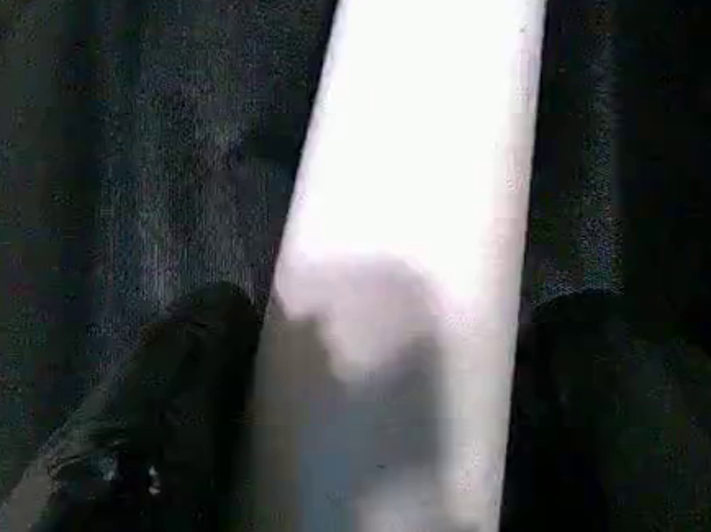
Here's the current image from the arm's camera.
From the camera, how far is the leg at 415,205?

around 92 millimeters

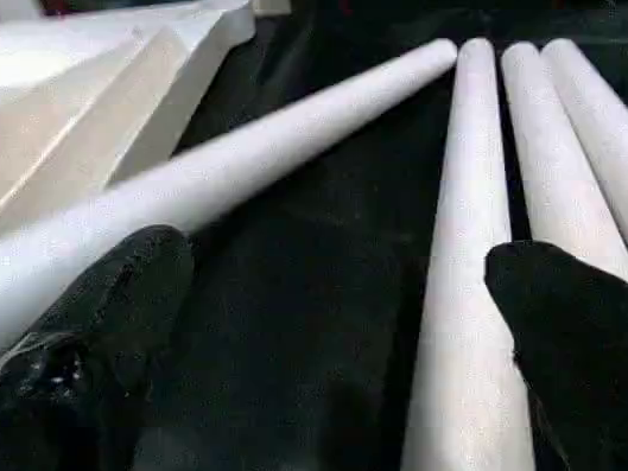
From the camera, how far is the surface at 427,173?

around 275 millimeters

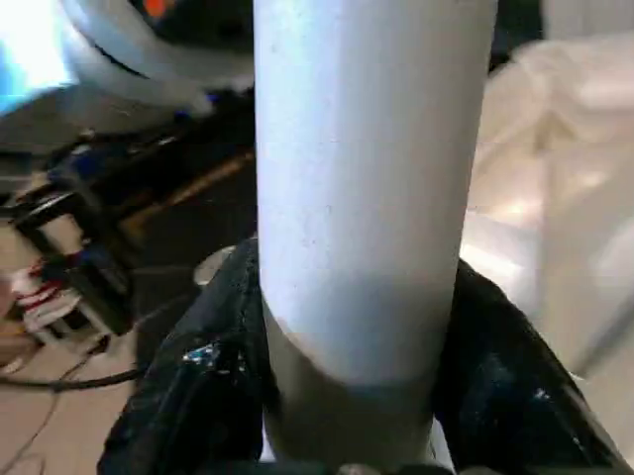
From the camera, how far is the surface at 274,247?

around 74 millimeters

